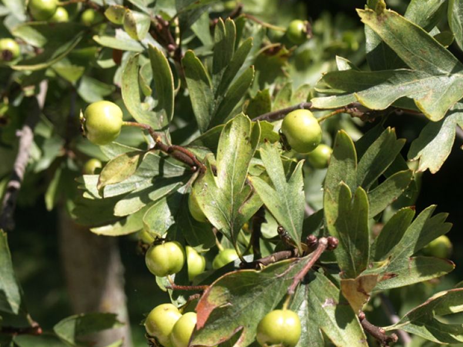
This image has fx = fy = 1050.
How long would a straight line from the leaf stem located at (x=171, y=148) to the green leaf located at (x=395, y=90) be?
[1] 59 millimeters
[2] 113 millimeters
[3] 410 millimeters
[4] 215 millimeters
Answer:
[1]
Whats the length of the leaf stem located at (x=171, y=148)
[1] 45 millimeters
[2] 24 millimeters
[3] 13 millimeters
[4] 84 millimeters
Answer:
[2]
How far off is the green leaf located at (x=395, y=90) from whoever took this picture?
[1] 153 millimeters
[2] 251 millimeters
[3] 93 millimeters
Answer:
[2]
